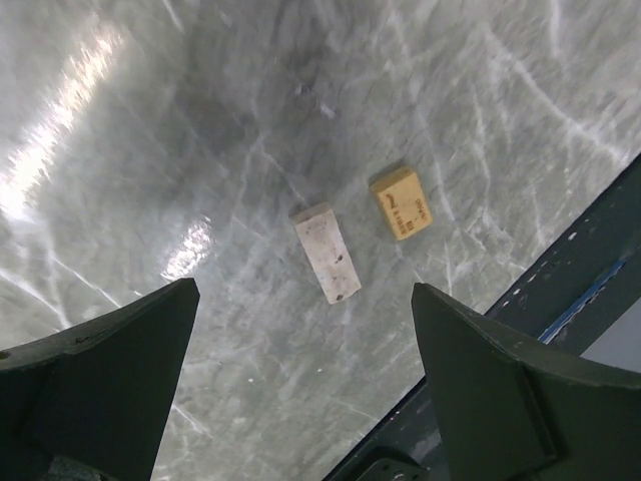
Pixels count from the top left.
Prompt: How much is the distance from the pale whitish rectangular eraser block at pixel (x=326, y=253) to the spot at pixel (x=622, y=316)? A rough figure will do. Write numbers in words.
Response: Two hundred eighty-six millimetres

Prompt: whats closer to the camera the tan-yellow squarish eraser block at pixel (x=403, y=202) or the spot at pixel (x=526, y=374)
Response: The spot at pixel (x=526, y=374)

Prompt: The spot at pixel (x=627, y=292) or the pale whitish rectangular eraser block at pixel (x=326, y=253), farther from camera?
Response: The spot at pixel (x=627, y=292)

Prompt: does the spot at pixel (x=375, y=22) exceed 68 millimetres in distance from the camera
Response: Yes

